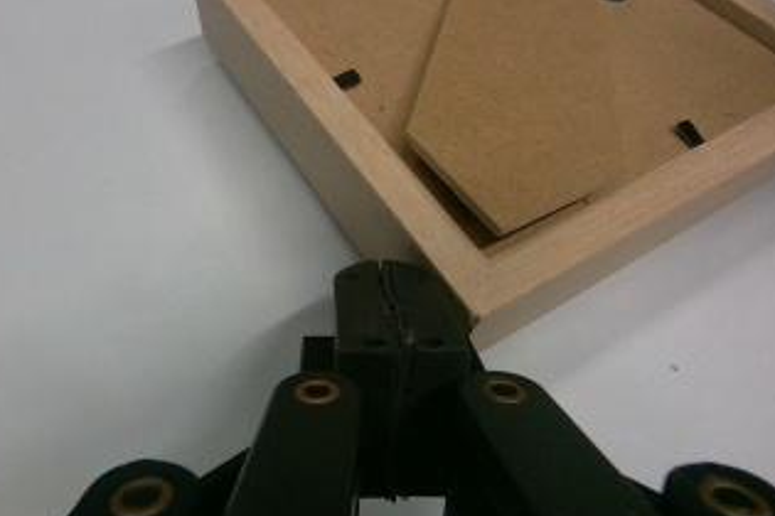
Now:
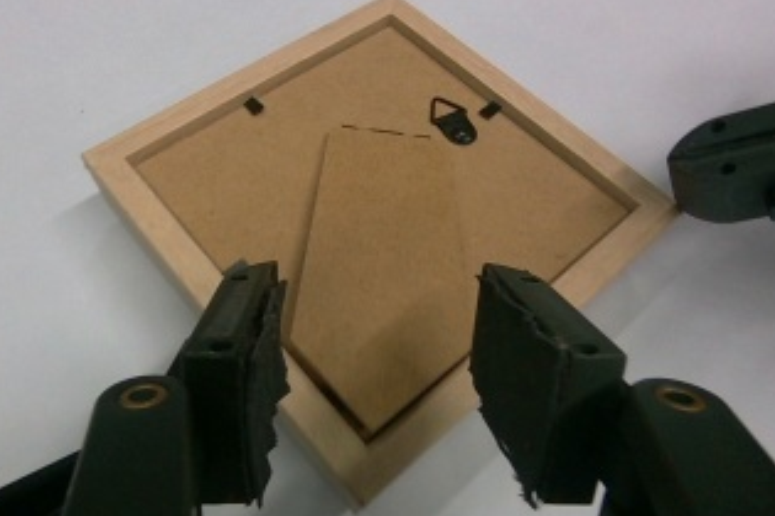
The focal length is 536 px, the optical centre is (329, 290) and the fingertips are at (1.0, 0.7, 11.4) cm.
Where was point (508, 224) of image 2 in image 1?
[665, 78]
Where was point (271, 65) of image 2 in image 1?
out of view
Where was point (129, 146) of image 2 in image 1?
out of view
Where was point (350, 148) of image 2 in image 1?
out of view
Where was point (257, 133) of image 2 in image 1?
out of view
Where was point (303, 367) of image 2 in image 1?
[419, 162]
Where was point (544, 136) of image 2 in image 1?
out of view
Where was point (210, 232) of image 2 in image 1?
[319, 44]
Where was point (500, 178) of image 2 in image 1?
[657, 34]
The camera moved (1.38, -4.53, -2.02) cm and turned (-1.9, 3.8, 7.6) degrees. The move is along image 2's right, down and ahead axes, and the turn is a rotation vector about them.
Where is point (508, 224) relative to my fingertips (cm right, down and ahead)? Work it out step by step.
Match in image 1: (665, 78)
Lens distortion: small
Without the rotation = (665, 78) rotated by (1.9, -3.8, -7.6) degrees = (591, 26)
Disparity in y = 26 - 224 = -198 px
Pixels from centre = 26 - 290 = -264 px
Depth = (focal length * move down - pixels from centre * move ahead) / disparity = (536 * (-4.53) - (-264) * (-2.02)) / (-198) = (-2428.08 - 533.28) / (-198) = -2961.36 / (-198) = 15.0 cm
Right of the camera = (x - centre x) * depth / focal length = (508 - 329) * 15.0 / 536 = 5.0 cm
Down from the camera = (y - centre y) * depth / focal length = (224 - 290) * 15.0 / 536 = -1.8 cm
Offset = (right, down, depth) - fingertips = (5.0, -1.8, 15.0) - (1.0, 0.7, 11.4) = (4.0, -2.5, 3.6) cm
Between the fingers? no
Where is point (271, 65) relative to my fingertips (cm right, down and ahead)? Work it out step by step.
Match in image 1: out of view, so can't triangulate
Depth by eye ~ 16.8 cm
Right of the camera = (x - centre x) * depth / focal length = (271 - 329) * 16.8 / 536 = -1.8 cm
Down from the camera = (y - centre y) * depth / focal length = (65 - 290) * 16.8 / 536 = -7.1 cm
Offset = (right, down, depth) - fingertips = (-1.8, -7.1, 16.8) - (1.0, 0.7, 11.4) = (-2.8, -7.8, 5.4) cm
Between the fingers? no
